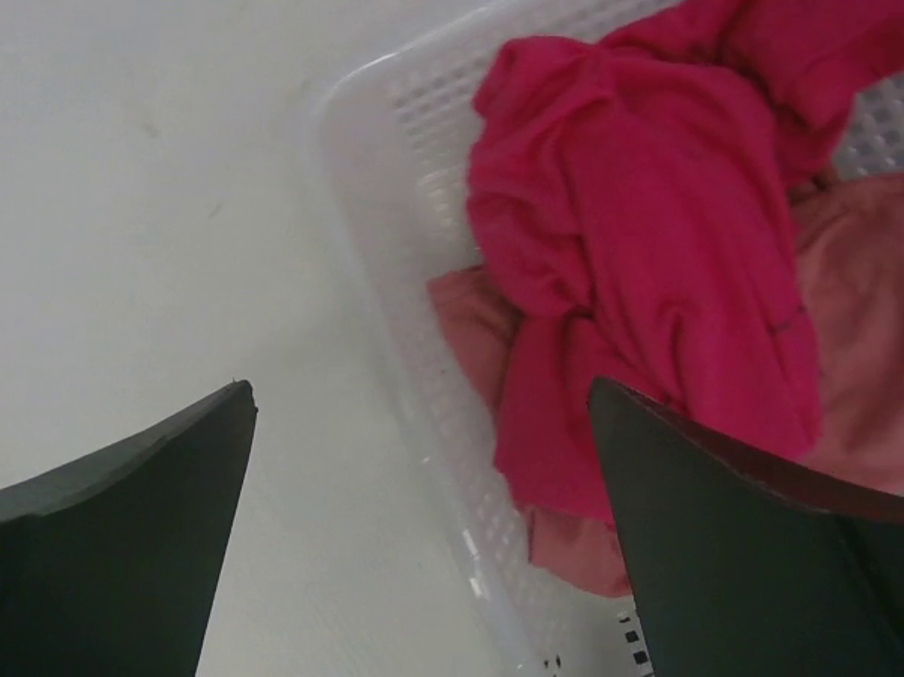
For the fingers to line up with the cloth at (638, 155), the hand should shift 9.4 cm to the right.
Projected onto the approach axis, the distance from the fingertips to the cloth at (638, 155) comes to 13.6 cm.
